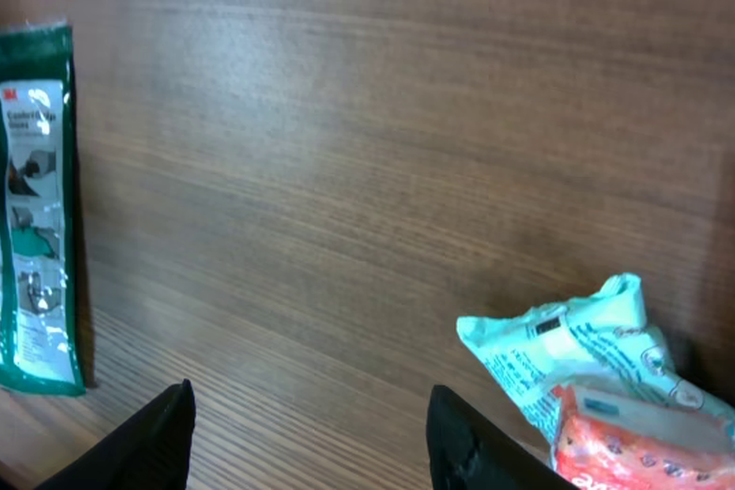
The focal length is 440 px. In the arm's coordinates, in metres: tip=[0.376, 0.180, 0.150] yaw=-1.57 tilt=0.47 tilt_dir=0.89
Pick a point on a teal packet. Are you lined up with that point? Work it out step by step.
Teal packet: pixel (10, 66)
Spot straight below the gripper: (418, 270)
Offset right in the picture ≈ -0.310 m
Offset up in the picture ≈ 0.134 m
Picture right, in the arm's axes = (cos(yaw), sin(yaw)) = (cos(-1.57), sin(-1.57)) = (0.001, -1.000)
Picture up, in the arm's axes = (-sin(yaw), cos(yaw)) = (1.000, 0.001)
Move = offset right × picture right + offset up × picture up = -0.310 × (0.001, -1.000) + 0.134 × (1.000, 0.001) = (0.134, 0.310) m
Target = tip + move = (0.376, 0.180) + (0.134, 0.310) = (0.510, 0.490) m
Length of the move = √(0.134² + 0.310²) = 0.338 m
Lined up (within 0.02 m)? 0.338 ≥ 0.02, so no
